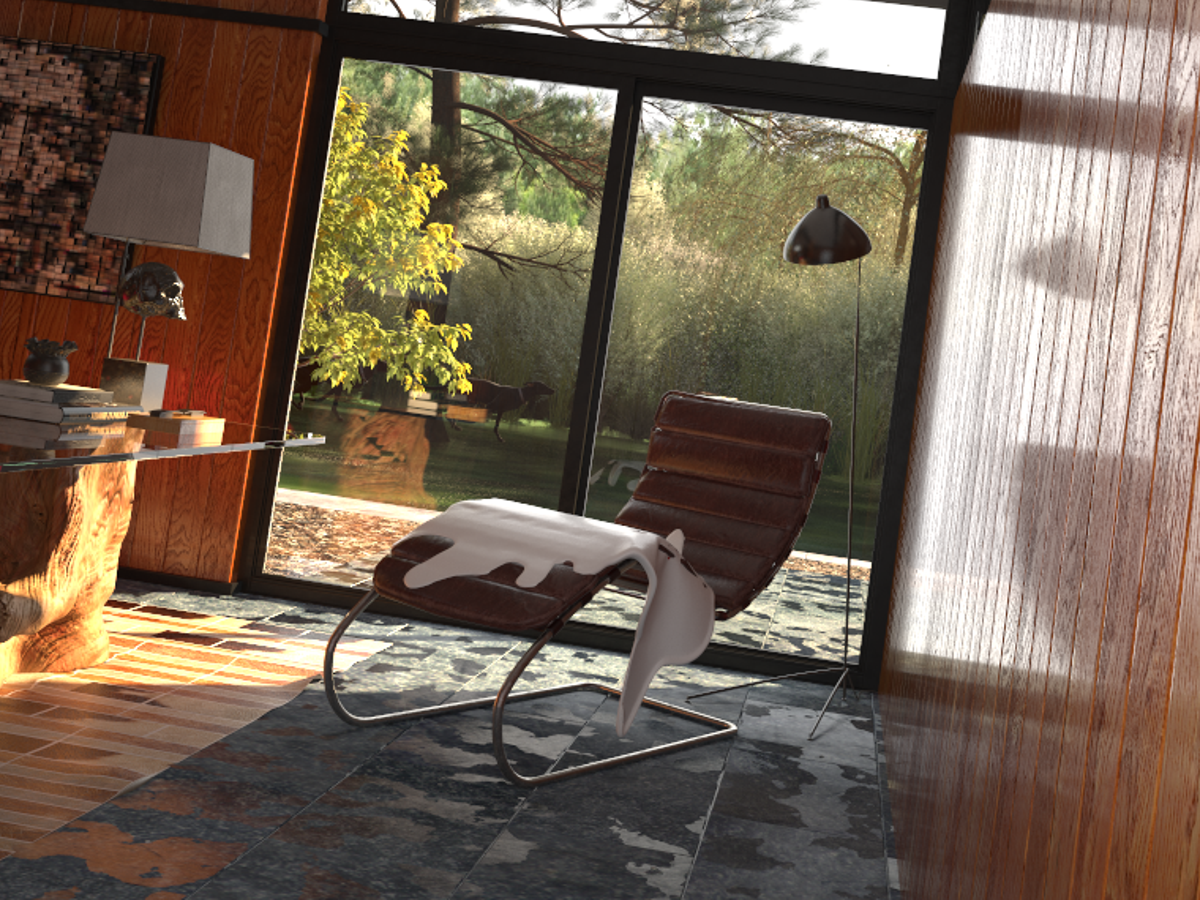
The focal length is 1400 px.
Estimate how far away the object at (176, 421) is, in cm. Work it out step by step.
Opposite edges: (127, 420), (224, 422)
True span ≈ 23.9 cm
Apparent span = √((224 − 127)² + (422 − 420)²) = 97 px
Distance from the camera = focal length × true span ÷ apparent span = 1400 × 23.9 ÷ 97 = 344.9 cm
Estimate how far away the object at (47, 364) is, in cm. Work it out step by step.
Opposite edges: (25, 347), (77, 348)
True span ≈ 12.5 cm
Apparent span = √((77 − 25)² + (348 − 347)²) = 52 px
Distance from the camera = focal length × true span ÷ apparent span = 1400 × 12.5 ÷ 52 = 336.5 cm
